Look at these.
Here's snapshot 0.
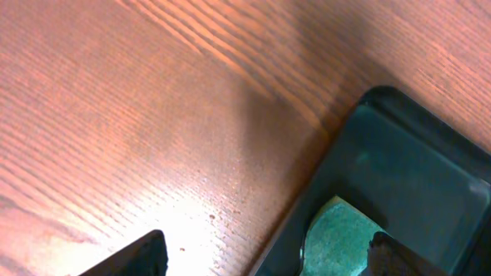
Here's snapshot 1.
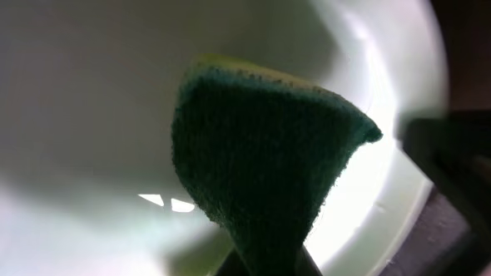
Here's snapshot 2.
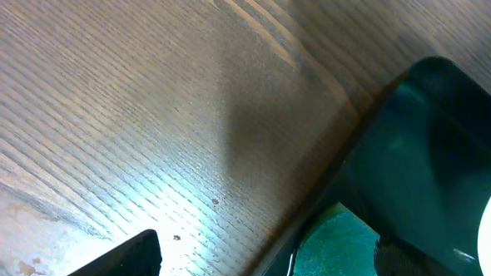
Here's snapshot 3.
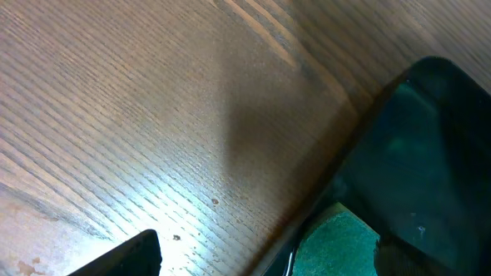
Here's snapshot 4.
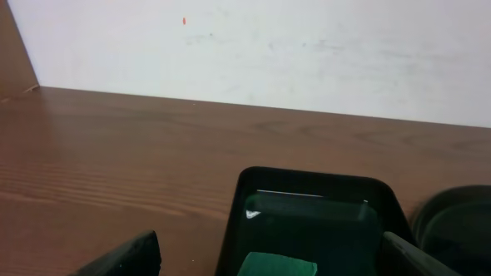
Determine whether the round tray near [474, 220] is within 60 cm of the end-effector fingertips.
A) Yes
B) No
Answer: A
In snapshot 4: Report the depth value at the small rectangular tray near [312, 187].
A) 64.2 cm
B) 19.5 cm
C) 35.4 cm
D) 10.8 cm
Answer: C
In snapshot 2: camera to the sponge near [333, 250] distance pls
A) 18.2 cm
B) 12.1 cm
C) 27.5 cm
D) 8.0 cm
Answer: A
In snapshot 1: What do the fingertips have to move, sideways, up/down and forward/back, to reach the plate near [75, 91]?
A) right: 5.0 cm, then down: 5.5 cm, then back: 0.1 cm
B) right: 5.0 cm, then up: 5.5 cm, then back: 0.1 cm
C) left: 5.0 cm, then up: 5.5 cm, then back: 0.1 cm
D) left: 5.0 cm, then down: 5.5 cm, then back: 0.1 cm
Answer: C
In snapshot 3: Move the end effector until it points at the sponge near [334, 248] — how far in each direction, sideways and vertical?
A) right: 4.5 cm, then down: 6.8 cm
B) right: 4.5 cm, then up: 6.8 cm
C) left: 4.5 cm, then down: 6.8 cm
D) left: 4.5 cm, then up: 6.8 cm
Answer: A
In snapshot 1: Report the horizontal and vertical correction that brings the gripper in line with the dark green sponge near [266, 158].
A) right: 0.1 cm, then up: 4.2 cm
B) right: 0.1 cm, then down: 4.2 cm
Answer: A
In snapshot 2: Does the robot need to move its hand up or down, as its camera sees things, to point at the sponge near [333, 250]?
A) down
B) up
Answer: A
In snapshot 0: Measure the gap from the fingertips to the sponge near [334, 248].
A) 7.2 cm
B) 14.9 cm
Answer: B
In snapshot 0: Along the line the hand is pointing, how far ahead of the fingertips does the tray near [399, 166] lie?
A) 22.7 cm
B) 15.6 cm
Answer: B
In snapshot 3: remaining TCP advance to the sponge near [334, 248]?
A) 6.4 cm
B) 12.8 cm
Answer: A
